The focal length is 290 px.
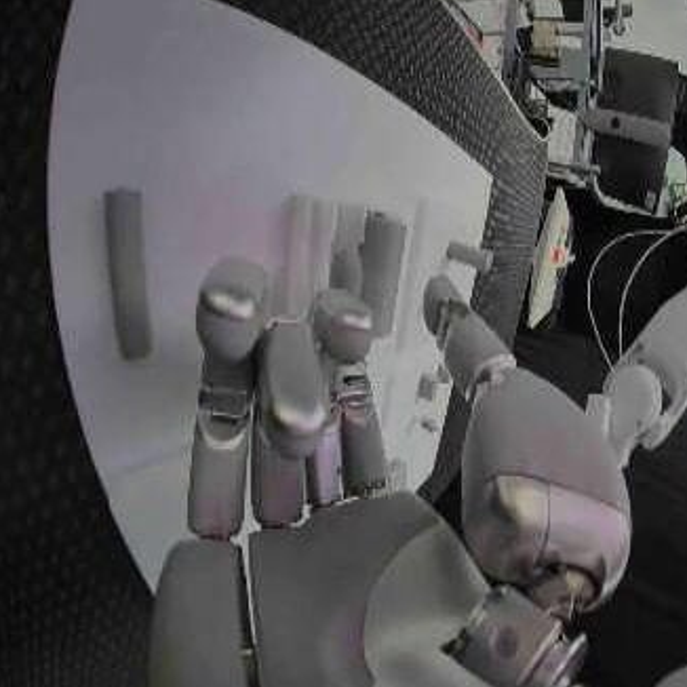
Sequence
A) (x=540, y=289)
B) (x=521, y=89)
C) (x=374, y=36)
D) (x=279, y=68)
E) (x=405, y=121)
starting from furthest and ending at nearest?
(x=540, y=289) > (x=521, y=89) > (x=405, y=121) > (x=374, y=36) > (x=279, y=68)

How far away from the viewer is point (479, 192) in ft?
0.895

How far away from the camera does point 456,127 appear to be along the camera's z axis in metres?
0.216

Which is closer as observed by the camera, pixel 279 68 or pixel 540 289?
pixel 279 68

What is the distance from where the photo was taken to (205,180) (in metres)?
0.107

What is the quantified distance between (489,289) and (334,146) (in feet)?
1.112

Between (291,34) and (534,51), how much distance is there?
1.276 metres

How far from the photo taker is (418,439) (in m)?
0.333

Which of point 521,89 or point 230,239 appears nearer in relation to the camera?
point 230,239

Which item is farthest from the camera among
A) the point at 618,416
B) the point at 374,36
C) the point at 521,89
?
the point at 521,89

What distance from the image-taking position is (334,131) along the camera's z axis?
13.9 centimetres

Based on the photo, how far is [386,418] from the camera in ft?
0.853

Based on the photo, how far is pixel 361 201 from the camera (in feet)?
0.549

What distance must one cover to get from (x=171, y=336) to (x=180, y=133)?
7.0 centimetres

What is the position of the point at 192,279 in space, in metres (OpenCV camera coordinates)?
(-0.069, -0.022, 0.118)

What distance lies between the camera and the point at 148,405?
119mm

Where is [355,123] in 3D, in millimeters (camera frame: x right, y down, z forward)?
(4, -103, 145)

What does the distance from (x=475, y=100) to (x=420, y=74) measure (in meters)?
0.101

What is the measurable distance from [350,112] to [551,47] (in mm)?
1370

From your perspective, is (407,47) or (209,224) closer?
(209,224)

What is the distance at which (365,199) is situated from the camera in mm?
169

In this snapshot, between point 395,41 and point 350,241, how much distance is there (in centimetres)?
11.8

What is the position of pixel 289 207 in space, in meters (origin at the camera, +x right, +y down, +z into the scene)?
(-0.029, -0.056, 0.138)
